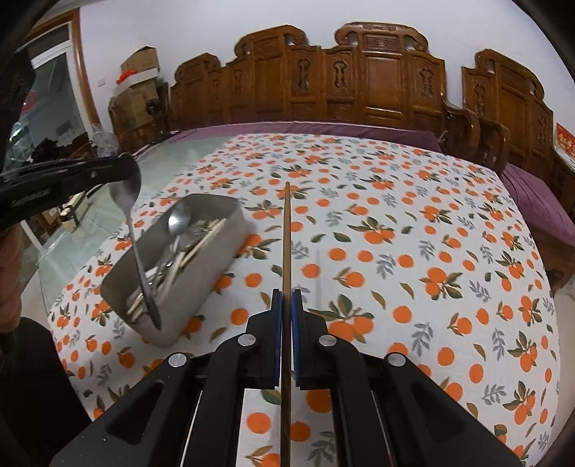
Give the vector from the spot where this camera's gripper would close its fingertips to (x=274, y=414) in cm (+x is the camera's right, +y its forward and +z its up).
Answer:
(-1.1, 1.7, -10.9)

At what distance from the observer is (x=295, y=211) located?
0.340 meters

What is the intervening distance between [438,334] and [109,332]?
0.398 metres

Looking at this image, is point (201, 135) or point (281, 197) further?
point (201, 135)

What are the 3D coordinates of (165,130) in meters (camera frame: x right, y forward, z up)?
(-1.106, 1.622, 1.028)

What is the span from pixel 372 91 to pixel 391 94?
0.338 ft

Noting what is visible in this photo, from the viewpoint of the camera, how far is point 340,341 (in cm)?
7.9

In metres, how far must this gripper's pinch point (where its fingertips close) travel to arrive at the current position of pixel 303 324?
0.038

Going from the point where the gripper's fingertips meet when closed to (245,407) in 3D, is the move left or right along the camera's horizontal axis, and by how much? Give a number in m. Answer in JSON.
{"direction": "left", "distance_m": 0.037}

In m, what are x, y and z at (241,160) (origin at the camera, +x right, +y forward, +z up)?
(-0.113, 0.528, 0.210)

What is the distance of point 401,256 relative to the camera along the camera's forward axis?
9.81 inches

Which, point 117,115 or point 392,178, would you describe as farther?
point 117,115

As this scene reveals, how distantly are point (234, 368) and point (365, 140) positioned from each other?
0.619 m

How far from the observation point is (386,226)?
29.1 centimetres

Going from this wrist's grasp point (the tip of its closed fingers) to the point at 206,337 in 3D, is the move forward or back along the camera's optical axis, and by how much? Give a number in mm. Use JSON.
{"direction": "forward", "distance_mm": 78}

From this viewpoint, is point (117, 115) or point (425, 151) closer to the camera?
point (425, 151)

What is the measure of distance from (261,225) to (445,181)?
1.256 feet

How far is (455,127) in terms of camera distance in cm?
58.2

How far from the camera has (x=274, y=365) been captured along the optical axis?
7.0 cm

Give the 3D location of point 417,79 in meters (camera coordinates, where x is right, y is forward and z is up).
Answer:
(0.679, 0.760, 0.847)

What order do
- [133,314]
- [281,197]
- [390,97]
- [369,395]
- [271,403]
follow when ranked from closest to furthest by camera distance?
[369,395], [271,403], [133,314], [281,197], [390,97]

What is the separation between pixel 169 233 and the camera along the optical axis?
12.20 inches

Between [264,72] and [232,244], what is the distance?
137.3 centimetres

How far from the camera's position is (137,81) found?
119.7cm

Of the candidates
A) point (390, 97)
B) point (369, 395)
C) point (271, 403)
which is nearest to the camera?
point (369, 395)

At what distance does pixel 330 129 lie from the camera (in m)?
0.976

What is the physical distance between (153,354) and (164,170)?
599 mm
